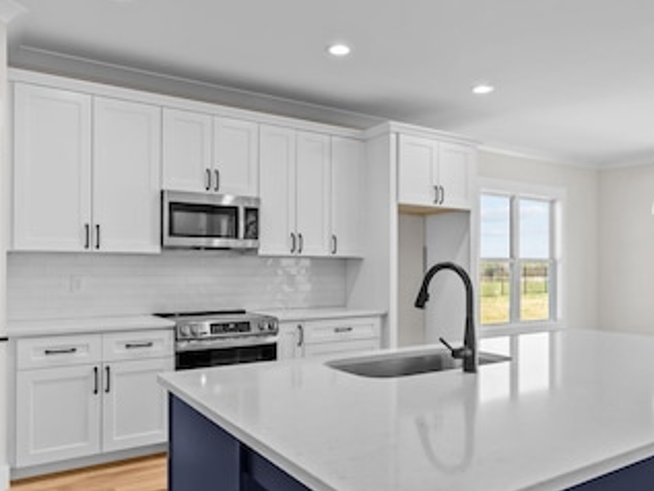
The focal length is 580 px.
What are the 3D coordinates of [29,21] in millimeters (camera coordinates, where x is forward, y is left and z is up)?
(3325, 1644, 1233)

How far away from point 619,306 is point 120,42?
6.27 metres

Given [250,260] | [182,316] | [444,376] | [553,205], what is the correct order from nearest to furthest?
[444,376]
[182,316]
[250,260]
[553,205]

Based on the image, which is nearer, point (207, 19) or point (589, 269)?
point (207, 19)

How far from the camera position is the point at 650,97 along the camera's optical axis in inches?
181

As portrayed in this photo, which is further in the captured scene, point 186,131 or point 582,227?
point 582,227

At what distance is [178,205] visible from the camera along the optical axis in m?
3.99

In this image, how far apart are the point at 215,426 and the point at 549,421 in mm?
820

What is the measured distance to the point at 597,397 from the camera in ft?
4.97

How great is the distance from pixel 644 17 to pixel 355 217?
248cm

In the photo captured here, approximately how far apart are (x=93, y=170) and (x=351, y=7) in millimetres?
1894

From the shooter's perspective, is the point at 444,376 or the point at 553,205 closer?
the point at 444,376

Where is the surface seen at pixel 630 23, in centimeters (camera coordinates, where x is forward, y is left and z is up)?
(326, -168, 122)

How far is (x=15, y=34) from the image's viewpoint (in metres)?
3.48

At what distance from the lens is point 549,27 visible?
3.34 metres

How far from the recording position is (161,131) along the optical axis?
398cm

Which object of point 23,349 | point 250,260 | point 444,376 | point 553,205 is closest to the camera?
point 444,376

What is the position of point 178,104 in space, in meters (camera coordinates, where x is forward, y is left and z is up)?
(4.03, 1.01, 0.95)

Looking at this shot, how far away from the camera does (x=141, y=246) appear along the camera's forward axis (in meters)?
3.89

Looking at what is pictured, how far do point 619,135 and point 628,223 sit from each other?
1.68 meters

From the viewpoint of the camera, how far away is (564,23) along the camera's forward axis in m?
3.29

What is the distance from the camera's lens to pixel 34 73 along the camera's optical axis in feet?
11.6

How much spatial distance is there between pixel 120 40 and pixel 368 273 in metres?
2.50
